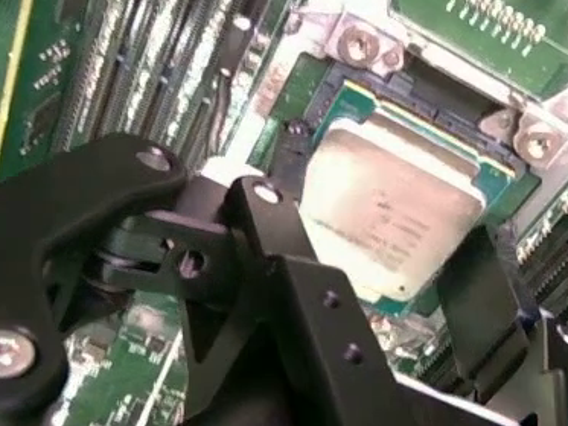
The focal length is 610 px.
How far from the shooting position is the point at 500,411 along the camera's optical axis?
0.11 meters

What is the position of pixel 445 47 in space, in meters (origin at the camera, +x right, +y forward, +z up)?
(0.035, 0.128, 0.035)

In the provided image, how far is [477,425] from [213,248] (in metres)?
0.05

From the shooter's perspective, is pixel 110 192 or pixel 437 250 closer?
pixel 110 192

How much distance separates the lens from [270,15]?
5.12 inches

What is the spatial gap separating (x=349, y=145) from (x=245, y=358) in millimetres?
60

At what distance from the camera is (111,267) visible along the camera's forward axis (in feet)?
0.33

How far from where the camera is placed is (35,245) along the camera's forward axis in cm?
7.9

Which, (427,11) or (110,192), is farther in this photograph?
(427,11)

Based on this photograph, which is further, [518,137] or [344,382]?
[518,137]

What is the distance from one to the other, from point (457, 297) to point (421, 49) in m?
0.06

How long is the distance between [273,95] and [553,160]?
2.65 inches

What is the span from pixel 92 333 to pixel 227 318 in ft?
0.33

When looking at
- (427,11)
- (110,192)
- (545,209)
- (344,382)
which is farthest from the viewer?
(545,209)

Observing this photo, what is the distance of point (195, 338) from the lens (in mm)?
111

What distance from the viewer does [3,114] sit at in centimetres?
11.6

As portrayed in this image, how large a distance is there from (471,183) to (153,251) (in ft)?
0.25

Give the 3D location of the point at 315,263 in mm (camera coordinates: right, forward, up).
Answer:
(5, 94, -8)

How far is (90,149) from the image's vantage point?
0.10 m

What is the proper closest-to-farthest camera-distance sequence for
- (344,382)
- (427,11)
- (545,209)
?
(344,382), (427,11), (545,209)

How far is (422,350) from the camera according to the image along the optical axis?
17.5 centimetres

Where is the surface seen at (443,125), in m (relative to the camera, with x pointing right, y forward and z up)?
(0.036, 0.135, 0.020)

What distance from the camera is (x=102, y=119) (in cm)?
14.7
